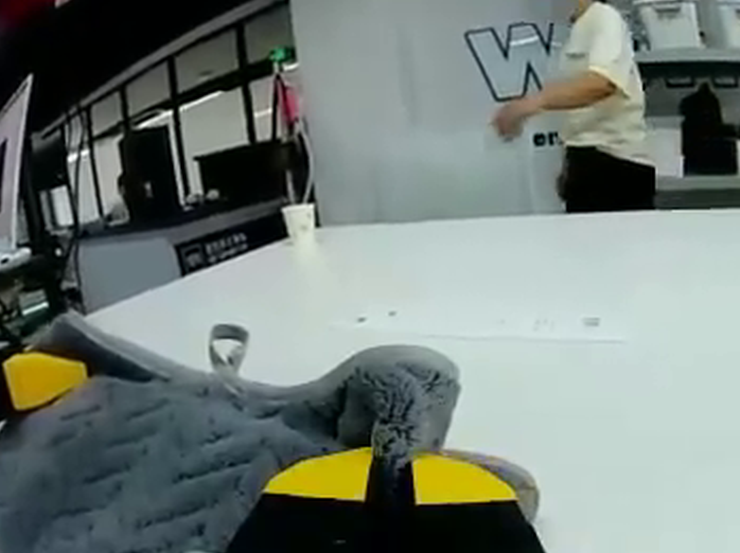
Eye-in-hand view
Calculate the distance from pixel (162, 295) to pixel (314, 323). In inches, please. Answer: That's roughly 13.8 inches.
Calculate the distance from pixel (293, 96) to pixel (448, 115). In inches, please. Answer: That's roughly 37.5 inches.
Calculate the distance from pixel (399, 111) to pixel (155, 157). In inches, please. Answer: That's roughly 59.9 inches.
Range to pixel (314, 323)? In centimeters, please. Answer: The depth is 48.3 centimeters.
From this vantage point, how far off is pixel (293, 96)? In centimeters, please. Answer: It's roughly 255.6 centimeters from the lens.
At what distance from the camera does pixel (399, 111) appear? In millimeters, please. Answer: The camera is 2480 millimeters from pixel (399, 111).
